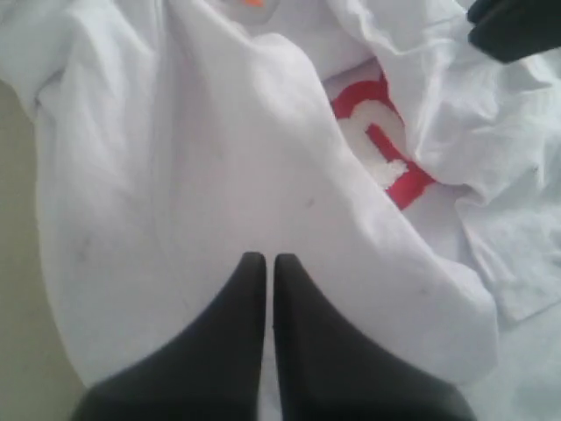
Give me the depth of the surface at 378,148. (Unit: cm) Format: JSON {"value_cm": 22.6}
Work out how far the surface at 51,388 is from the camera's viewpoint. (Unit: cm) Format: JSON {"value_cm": 16.4}
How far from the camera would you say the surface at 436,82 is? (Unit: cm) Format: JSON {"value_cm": 23.7}
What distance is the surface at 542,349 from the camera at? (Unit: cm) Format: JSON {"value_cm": 19.9}
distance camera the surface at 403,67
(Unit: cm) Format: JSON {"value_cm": 23.7}
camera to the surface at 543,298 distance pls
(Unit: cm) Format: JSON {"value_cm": 20.8}
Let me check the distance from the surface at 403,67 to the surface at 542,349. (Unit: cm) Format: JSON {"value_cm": 15.4}
